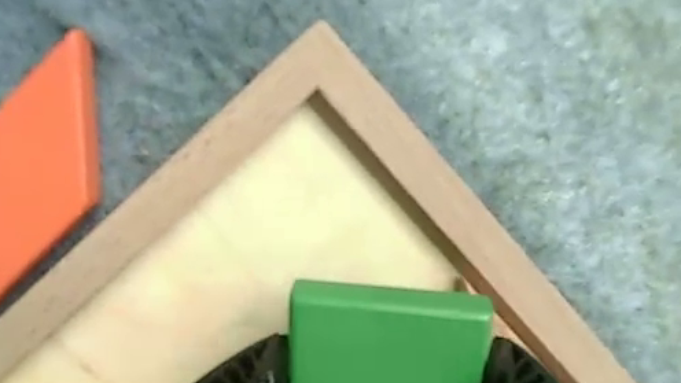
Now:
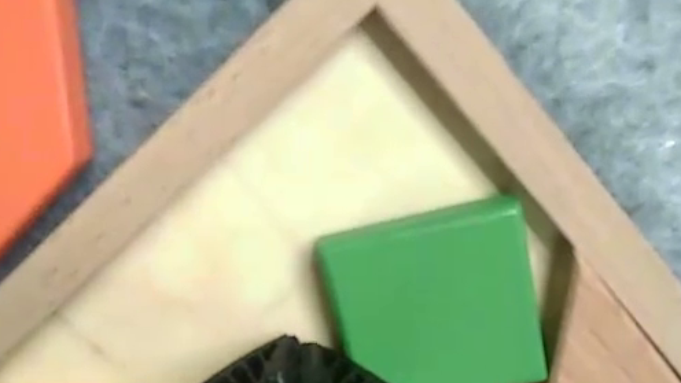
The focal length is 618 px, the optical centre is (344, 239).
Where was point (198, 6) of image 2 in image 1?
[192, 85]
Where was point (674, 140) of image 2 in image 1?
[569, 194]
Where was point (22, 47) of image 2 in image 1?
[52, 115]
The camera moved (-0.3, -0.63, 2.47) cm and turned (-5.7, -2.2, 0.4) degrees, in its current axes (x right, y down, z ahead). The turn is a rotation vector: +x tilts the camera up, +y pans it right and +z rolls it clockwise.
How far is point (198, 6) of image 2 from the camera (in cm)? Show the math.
Match in image 1: (192, 85)
Lens distortion: small
Corrected for the turn = (192, 85) rotated by (5.7, 2.2, -0.4) degrees = (211, 21)
Disparity in y = 21 - 6 = 15 px
Pixels from centre = 21 - 239 = -218 px
Depth = (focal length * move down - pixels from centre * move ahead) / disparity = (618 * (-0.63) - (-218) * 2.47) / 15 = (-389.34 - (-538.46)) / 15 = 149.12 / 15 = 9.9 cm
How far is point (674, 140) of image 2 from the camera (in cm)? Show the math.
Match in image 1: (569, 194)
Lens distortion: small
Corrected for the turn = (569, 194) rotated by (5.7, 2.2, -0.4) degrees = (599, 129)
Disparity in x = 599 - 674 = -75 px
Pixels from centre = 599 - 344 = 255 px
Depth = (focal length * move right - pixels from centre * move ahead) / disparity = (618 * (-0.3) - 255 * 2.47) / (-75) = (-185.4 - 629.85) / (-75) = -815.25 / (-75) = 10.9 cm
